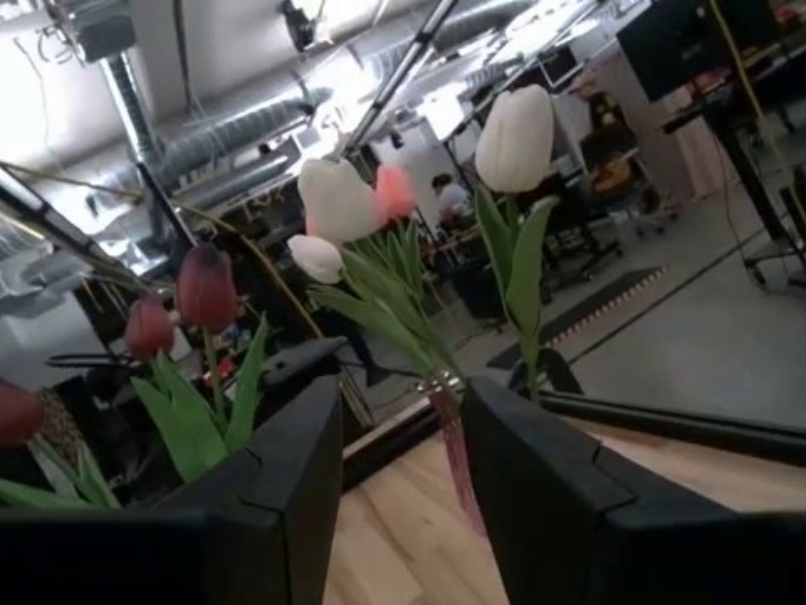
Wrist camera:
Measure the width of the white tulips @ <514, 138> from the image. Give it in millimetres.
About 32 millimetres, judging by the image.
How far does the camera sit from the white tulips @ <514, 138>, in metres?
Estimated at 0.235 metres.
